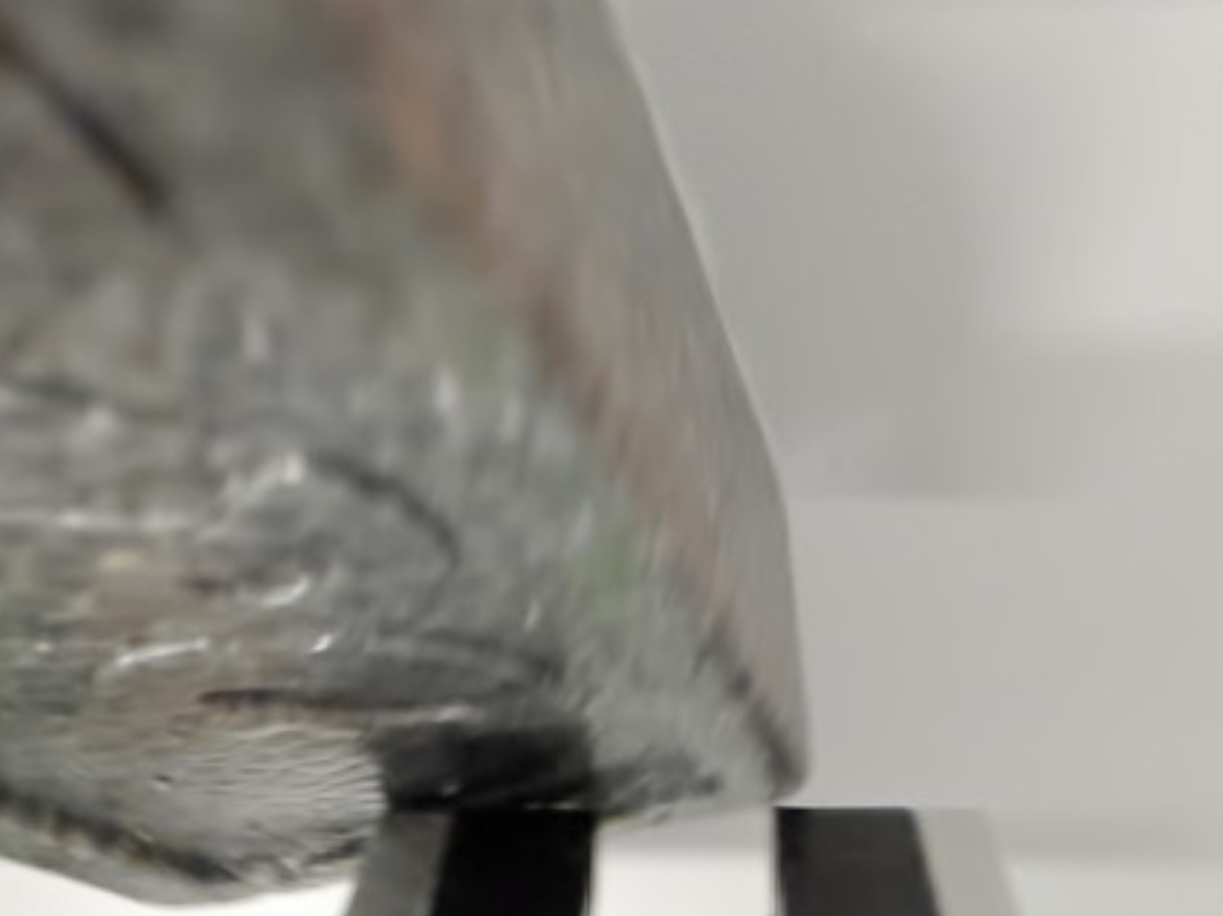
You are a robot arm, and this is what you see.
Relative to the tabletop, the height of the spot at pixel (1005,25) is zero centimetres.
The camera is twelve centimetres above the tabletop.
